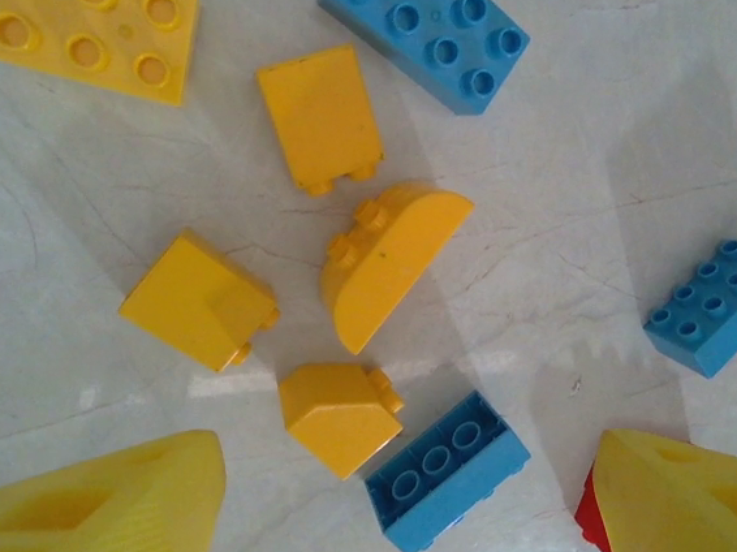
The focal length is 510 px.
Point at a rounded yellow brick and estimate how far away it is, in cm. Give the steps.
Location: (387, 262)
Opposite edges: (332, 314), (432, 187)
Size in the image = sqrt((432 - 332)**2 + (314 - 187)**2) = 162 px
Real size ~ 5.2 cm
Distance from the camera = focal length * real size / size in the image = 510 * 5.2 / 162 = 16.4 cm
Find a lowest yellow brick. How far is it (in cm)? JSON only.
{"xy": [337, 412], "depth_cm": 17.2}
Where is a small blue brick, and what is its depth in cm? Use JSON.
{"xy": [445, 470], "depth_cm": 20.4}
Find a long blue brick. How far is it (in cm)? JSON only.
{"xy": [427, 21], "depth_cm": 16.0}
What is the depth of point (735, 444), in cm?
29.3
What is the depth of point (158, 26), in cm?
13.6
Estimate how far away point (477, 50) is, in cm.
16.7
